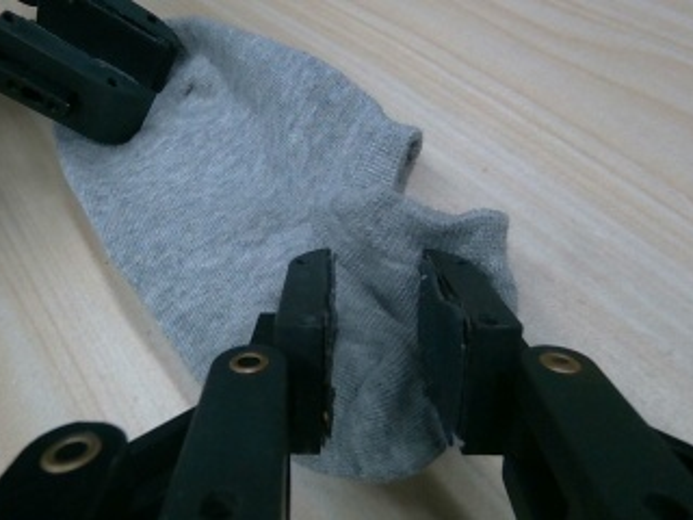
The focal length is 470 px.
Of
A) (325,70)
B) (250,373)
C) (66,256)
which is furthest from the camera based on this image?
(66,256)

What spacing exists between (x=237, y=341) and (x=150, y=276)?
31 mm

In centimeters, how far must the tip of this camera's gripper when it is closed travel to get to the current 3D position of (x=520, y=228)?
4.4

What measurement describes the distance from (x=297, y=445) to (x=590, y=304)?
8.1 cm

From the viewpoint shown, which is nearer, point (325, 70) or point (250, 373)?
point (250, 373)

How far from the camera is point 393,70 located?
158 mm

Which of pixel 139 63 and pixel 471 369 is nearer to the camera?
pixel 471 369

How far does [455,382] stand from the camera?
0.07 metres

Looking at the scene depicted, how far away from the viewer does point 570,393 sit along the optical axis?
0.06 meters

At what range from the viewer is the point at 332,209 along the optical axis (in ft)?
0.34

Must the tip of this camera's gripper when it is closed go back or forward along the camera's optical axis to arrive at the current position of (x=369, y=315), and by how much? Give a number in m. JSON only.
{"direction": "back", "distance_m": 0.017}

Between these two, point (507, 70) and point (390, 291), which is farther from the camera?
point (507, 70)

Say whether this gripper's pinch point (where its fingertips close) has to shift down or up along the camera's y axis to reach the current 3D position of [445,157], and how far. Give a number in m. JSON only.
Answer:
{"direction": "up", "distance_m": 0.037}

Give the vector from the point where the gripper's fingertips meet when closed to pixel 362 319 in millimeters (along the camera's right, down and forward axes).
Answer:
(-3, 6, -18)

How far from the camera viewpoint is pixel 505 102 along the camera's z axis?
14.5 cm

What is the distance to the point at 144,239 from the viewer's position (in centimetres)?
12.1

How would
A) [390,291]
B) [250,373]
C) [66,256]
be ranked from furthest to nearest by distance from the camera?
[66,256], [390,291], [250,373]

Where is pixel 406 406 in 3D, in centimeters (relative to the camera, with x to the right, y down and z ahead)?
(1.1, 2.7, 8.7)

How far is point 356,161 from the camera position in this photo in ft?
0.35

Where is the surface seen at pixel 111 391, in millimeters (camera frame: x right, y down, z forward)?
(-62, 34, 122)

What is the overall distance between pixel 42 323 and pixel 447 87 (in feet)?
0.47

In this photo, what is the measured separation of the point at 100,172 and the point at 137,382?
6.6 cm

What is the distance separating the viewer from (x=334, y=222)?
0.339 ft

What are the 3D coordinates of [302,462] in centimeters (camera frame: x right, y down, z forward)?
(-0.9, 4.2, 9.7)

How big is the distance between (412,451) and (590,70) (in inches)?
5.03

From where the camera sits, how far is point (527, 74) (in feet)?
0.49
